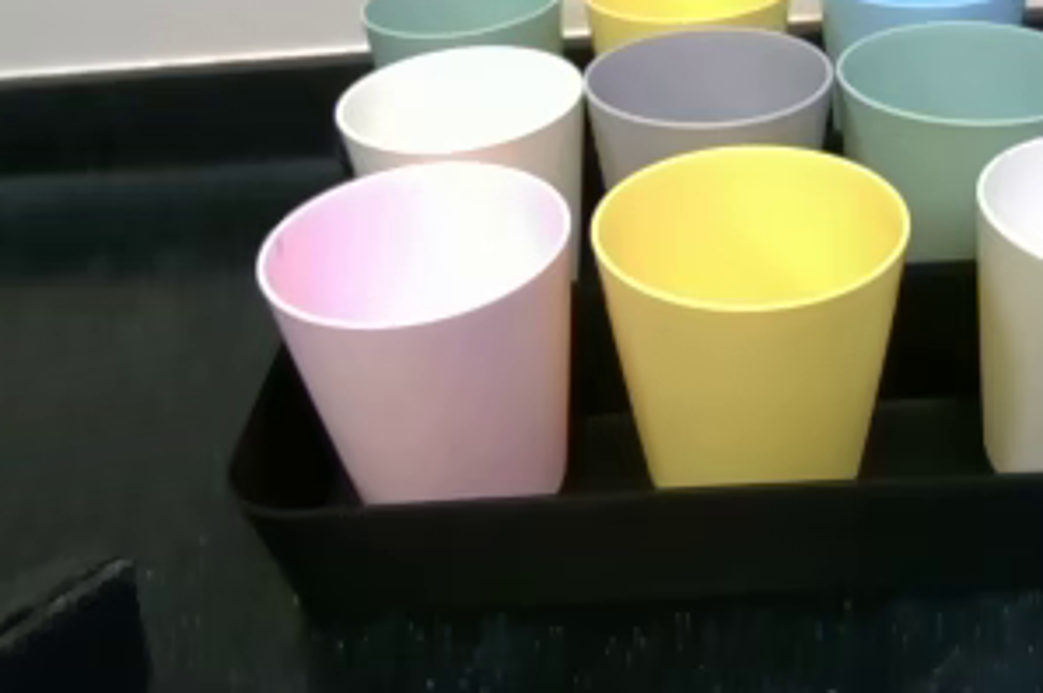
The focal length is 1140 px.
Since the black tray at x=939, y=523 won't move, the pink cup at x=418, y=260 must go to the right in the image to meet it.
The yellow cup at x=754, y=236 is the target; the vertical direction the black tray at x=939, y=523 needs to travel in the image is up.
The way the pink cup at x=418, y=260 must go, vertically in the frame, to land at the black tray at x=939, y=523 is down.
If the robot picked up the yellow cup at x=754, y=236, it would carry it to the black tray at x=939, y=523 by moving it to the right in the frame.
